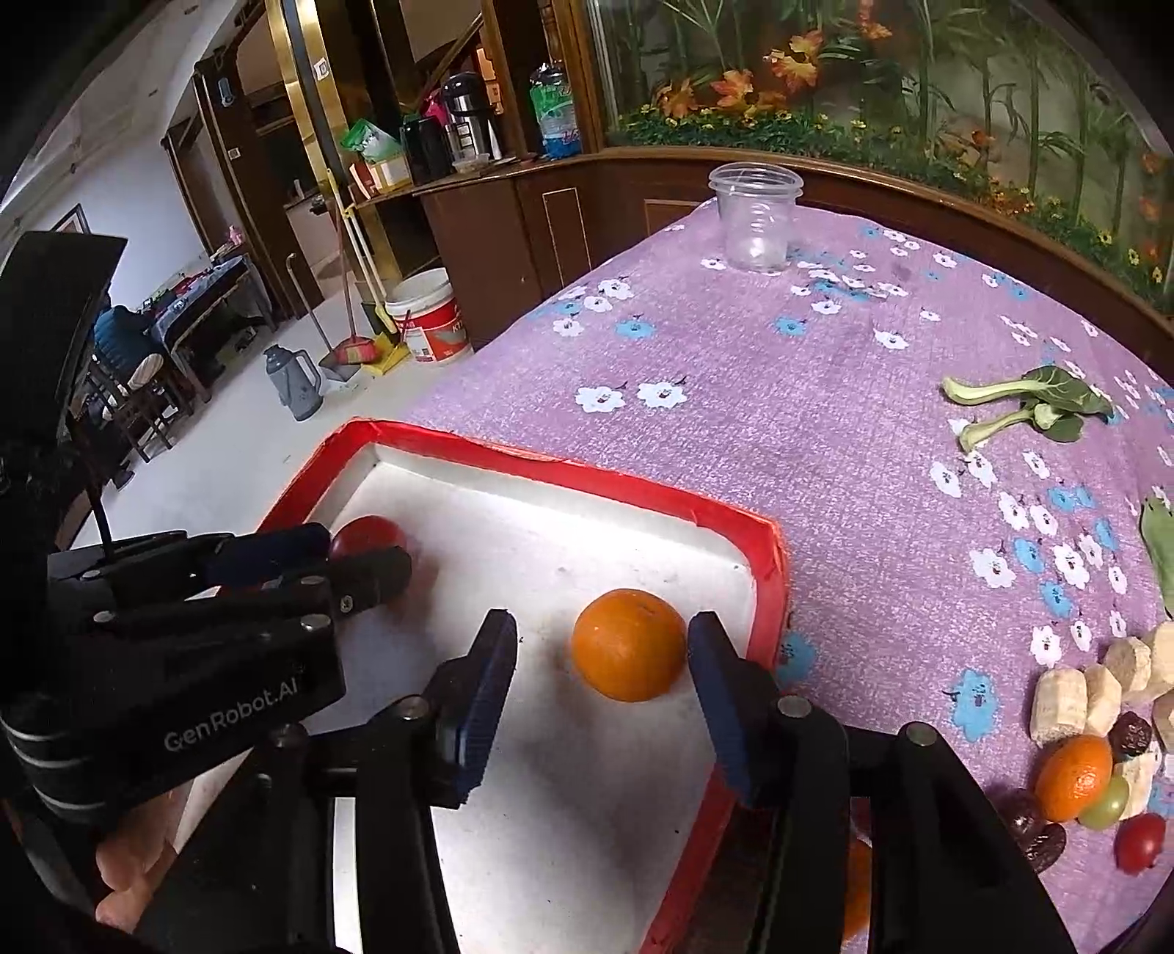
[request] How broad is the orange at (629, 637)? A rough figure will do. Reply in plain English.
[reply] Edge to edge, the orange at (629, 637) spans 35 millimeters.
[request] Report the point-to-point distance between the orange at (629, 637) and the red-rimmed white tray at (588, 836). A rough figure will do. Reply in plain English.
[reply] distance from the orange at (629, 637) to the red-rimmed white tray at (588, 836) is roughly 67 millimeters
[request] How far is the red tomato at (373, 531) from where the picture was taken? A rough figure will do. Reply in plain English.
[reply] The red tomato at (373, 531) lies at roughly 159 millimeters from the camera.
